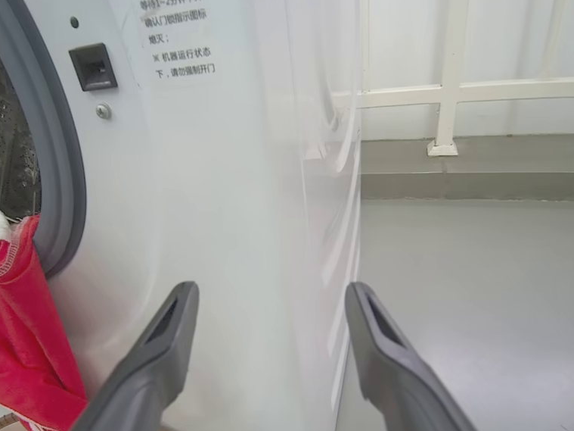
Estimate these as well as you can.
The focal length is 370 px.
Prompt: What's the distance from my viewpoint to the white railing at column 456, row 89 (millimetres)? Roughly is fine. Leave out the unit.
Response: 979

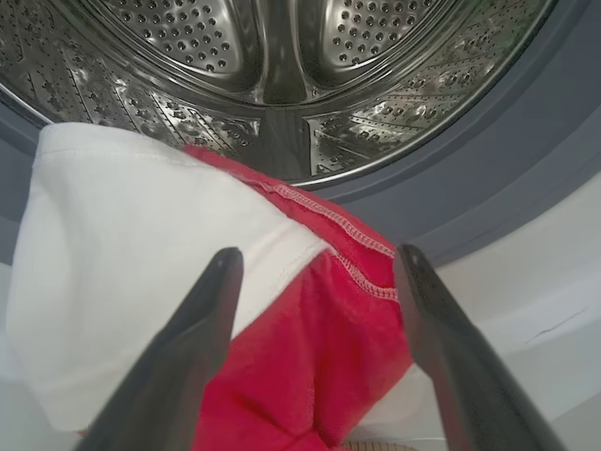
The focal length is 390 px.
Prompt: What's the distance from my viewpoint to the clothes at column 302, row 362 (millimetres)? Roughly is fine. Leave out the unit.
Response: 177

